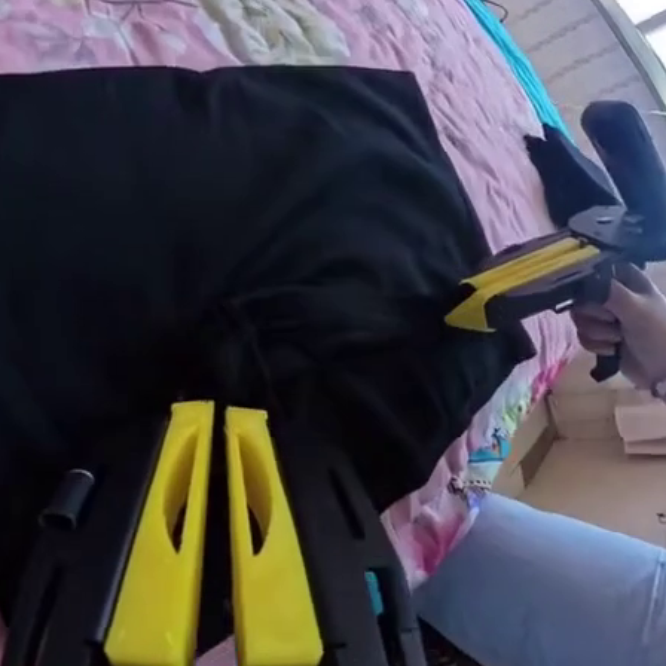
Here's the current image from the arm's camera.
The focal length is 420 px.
Distance of the spot at pixel (9, 330) from the lens? Round it. Reply in plain English. -> 15cm or so.
I'd like the distance from the camera to the spot at pixel (485, 584). Round it. Reply in plain English. -> 40cm, roughly.
Compute the norm of the vector from the spot at pixel (388, 78) to the spot at pixel (49, 85). Round it. Reply in plain English. -> Around 32cm.
Does the spot at pixel (494, 345) appear deeper in the image than the spot at pixel (49, 85)? Yes or no? -> yes
Camera-to-spot at pixel (336, 388) range? Round it. Reply in plain English. -> Looks like 25cm.
